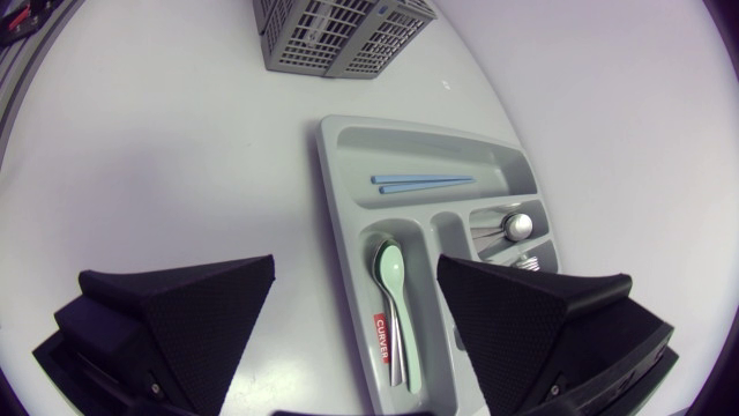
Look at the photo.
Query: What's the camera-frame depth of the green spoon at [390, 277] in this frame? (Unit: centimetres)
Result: Approximately 20.2 centimetres
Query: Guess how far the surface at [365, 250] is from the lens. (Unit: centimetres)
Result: Approximately 20.7 centimetres
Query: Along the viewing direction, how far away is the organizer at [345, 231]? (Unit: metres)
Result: Approximately 0.175 metres
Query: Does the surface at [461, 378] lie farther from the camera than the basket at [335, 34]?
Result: No
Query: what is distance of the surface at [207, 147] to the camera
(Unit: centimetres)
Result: Approximately 17.6 centimetres
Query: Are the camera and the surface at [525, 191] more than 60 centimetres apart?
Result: No
